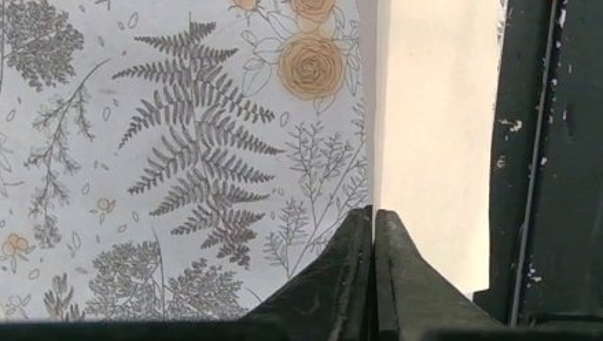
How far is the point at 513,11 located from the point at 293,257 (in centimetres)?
20.7

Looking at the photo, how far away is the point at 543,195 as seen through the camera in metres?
0.357

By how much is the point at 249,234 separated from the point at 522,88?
196 mm

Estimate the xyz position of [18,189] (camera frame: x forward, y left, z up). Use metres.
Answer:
(0.400, 0.176, -0.011)

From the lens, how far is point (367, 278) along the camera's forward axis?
9.9 cm

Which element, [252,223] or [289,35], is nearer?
[289,35]

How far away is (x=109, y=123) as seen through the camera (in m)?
0.381

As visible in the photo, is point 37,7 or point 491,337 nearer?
point 491,337

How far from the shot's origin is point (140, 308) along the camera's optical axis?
0.413m

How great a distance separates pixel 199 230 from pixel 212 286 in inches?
1.56

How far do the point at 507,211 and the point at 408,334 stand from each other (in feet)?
1.046

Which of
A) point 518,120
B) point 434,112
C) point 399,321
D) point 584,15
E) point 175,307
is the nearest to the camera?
point 399,321

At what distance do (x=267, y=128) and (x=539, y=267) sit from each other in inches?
7.73

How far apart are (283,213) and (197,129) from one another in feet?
0.245

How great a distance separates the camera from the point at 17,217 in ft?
1.331

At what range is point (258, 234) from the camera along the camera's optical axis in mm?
389

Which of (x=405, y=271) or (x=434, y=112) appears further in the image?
(x=434, y=112)

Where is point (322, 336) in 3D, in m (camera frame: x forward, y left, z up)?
(0.074, -0.003, -0.020)

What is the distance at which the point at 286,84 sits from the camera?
1.185ft

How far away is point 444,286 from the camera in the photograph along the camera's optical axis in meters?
0.091

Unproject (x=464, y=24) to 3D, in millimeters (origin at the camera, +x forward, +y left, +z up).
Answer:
(197, -57, 50)

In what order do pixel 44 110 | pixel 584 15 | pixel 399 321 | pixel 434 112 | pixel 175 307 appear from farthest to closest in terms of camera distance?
1. pixel 175 307
2. pixel 44 110
3. pixel 584 15
4. pixel 434 112
5. pixel 399 321

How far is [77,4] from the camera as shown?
365 mm
